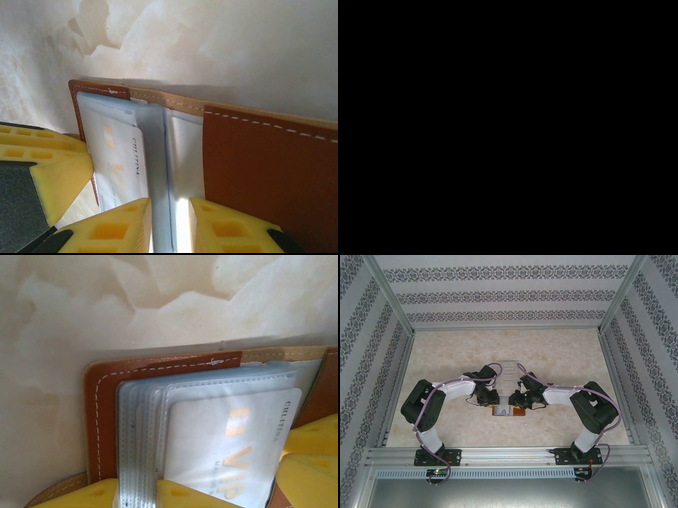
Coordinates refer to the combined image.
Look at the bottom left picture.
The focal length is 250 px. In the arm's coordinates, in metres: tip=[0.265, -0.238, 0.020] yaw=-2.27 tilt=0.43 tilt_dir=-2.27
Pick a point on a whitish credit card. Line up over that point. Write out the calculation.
Whitish credit card: at (229, 437)
Going straight down, the gripper lands at: (138, 491)
Offset right in the image: about 0.033 m
Offset up in the image: about 0.020 m
Image right, in the arm's axes = (cos(yaw), sin(yaw)) = (cos(-2.27), sin(-2.27)) = (-0.644, -0.765)
Image up, in the arm's axes = (-sin(yaw), cos(yaw)) = (0.765, -0.644)
Move = offset right * image right + offset up * image up = 0.033 * (-0.644, -0.765) + 0.020 * (0.765, -0.644) = (-0.006, -0.038) m
Target = tip + move = (0.265, -0.238) + (-0.006, -0.038) = (0.259, -0.276) m
Distance to move = sqrt((-0.006)^2 + (-0.038)^2) = 0.038 m
Already lined up (within 0.02 m)? 0.038 >= 0.02, so no
